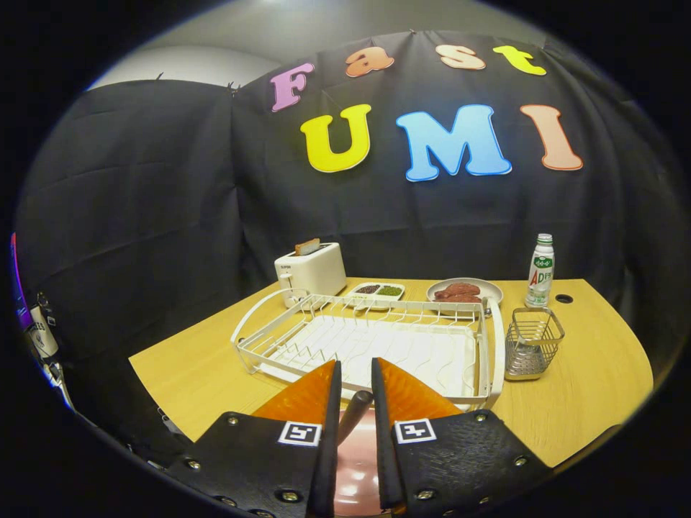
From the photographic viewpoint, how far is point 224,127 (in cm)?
98.1

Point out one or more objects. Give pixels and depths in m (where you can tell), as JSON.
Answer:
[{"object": "dark spoon handle", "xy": [356, 411]}, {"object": "pinkish plate", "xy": [354, 467]}, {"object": "white wire dish rack", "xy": [363, 339]}, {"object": "wooden table", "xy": [199, 367], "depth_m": 0.370}, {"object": "small divided dish", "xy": [379, 291], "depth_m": 0.681}, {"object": "white toaster", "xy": [312, 272], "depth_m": 0.610}]

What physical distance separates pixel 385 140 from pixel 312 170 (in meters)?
0.33

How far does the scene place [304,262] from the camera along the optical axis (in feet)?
1.94

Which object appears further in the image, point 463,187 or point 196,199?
point 196,199

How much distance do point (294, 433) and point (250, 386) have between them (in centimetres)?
34.3

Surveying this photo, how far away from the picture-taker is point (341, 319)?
53.6cm

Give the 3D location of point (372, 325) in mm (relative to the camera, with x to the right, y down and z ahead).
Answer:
(57, 163, 483)

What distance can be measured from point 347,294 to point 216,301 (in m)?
0.70

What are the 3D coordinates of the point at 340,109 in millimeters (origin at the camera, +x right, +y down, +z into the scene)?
(-28, -708, 788)

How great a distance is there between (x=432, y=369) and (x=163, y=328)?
1020 mm

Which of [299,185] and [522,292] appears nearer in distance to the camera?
[522,292]

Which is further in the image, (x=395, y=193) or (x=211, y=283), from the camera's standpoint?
(x=211, y=283)

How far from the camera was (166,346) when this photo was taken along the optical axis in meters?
0.46

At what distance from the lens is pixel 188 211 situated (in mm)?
887

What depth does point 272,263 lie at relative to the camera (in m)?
1.11

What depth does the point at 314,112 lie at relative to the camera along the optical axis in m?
0.84

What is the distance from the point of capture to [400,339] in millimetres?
417
